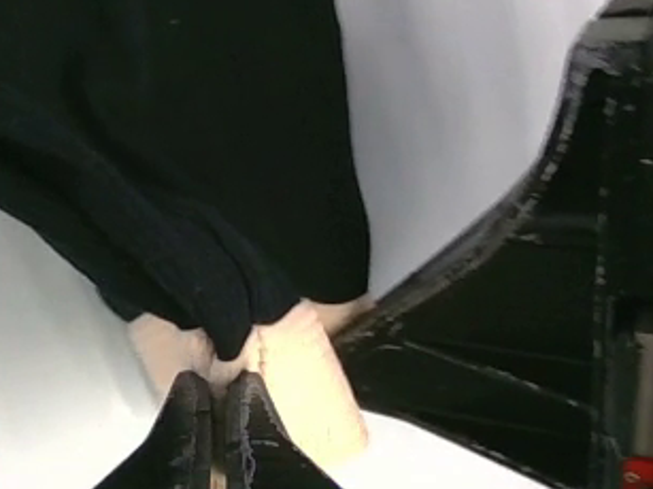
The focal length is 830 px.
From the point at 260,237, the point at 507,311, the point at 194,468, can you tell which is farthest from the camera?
the point at 260,237

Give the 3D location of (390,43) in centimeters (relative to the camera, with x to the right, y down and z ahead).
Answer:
(1.6, -5.6, 23.8)

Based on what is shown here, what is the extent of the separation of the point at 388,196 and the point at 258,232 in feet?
0.154

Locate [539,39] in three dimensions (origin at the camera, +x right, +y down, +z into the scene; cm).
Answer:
(6.5, -6.4, 27.0)

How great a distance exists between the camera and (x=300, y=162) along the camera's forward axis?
0.222m

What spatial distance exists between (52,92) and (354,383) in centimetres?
10.0

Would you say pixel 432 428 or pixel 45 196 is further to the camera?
pixel 432 428

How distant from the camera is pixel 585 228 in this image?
0.166 m

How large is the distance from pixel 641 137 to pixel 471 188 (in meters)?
0.114

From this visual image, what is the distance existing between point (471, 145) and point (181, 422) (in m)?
0.168

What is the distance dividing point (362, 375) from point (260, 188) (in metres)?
0.055

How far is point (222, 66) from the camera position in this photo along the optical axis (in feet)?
0.681

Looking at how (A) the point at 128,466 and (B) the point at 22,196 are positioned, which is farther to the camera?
(B) the point at 22,196

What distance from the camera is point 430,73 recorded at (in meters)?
0.247

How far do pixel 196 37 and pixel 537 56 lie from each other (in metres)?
0.118

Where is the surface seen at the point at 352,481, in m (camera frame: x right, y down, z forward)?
(0.007, 0.070, 0.245)

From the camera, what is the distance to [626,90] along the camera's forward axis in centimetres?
14.5

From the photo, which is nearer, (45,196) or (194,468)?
(194,468)

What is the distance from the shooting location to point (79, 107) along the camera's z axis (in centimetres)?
18.6

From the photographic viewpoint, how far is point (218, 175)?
0.207 metres

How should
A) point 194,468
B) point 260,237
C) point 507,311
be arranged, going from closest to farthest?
point 194,468 < point 507,311 < point 260,237

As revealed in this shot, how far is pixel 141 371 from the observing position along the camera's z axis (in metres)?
0.205

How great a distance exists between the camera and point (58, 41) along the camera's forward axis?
0.600 feet
